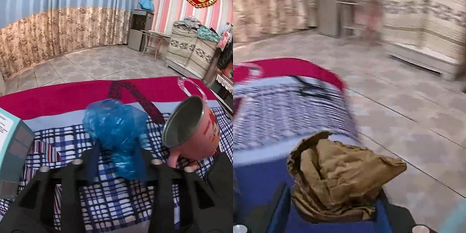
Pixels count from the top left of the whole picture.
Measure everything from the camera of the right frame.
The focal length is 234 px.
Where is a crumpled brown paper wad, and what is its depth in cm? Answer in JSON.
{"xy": [338, 176], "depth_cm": 10.7}
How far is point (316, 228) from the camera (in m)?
0.21
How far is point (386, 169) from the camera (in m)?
0.11
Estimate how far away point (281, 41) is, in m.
2.48
